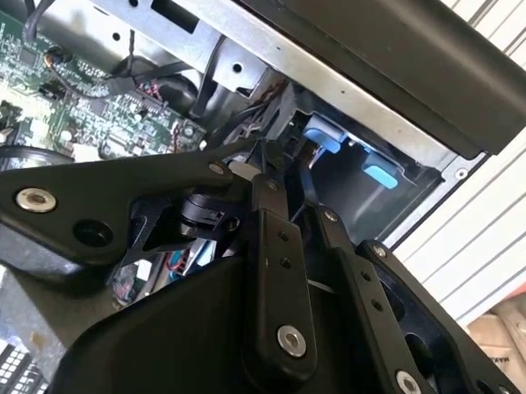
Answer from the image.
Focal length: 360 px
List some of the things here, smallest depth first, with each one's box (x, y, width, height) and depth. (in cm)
1. blue plastic latch: [303, 115, 43, 38]; 14.8 cm
2. blue plastic latch: [362, 153, 36, 37]; 15.4 cm
3. black cable: [190, 35, 36, 84]; 20.1 cm
4. black cable: [205, 101, 66, 49]; 21.7 cm
5. black cable: [134, 61, 59, 23]; 26.3 cm
6. black cable: [44, 54, 71, 47]; 27.0 cm

